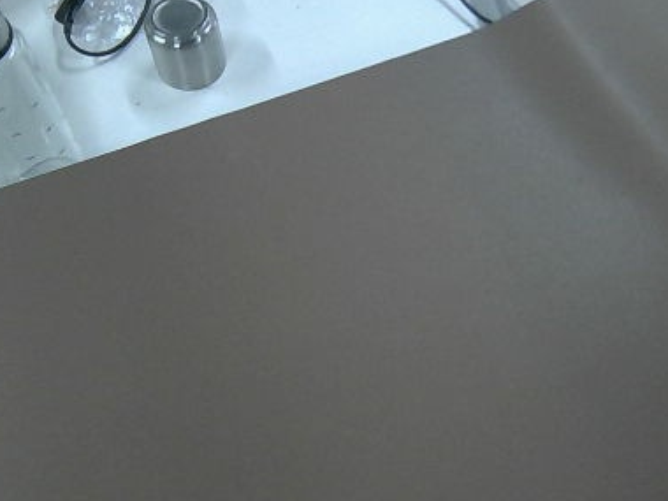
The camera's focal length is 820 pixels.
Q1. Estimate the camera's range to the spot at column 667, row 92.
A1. 51.9 cm

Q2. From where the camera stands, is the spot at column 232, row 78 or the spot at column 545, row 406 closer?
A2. the spot at column 545, row 406

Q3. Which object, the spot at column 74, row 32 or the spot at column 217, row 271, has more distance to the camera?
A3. the spot at column 74, row 32

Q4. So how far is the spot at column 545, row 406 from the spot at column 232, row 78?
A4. 38.9 cm

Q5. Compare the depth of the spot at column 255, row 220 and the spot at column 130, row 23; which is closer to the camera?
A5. the spot at column 255, row 220

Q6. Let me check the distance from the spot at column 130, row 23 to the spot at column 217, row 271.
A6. 33.3 cm

